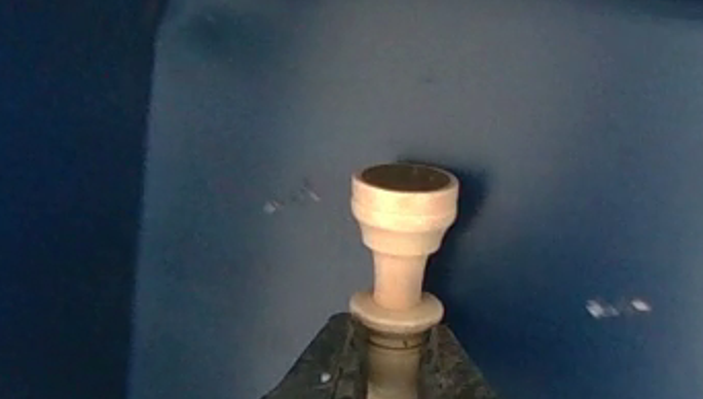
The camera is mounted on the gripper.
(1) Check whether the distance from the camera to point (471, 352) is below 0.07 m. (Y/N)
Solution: N
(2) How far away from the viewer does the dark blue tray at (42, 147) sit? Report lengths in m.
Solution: approximately 0.140 m
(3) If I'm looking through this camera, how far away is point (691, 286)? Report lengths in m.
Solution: approximately 0.135 m
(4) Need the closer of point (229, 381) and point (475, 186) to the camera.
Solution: point (475, 186)
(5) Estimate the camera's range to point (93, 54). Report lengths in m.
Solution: approximately 0.147 m
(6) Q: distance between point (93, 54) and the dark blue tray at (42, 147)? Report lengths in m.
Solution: approximately 0.018 m
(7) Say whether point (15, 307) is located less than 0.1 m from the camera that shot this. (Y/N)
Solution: N
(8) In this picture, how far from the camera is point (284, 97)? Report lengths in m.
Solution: approximately 0.157 m
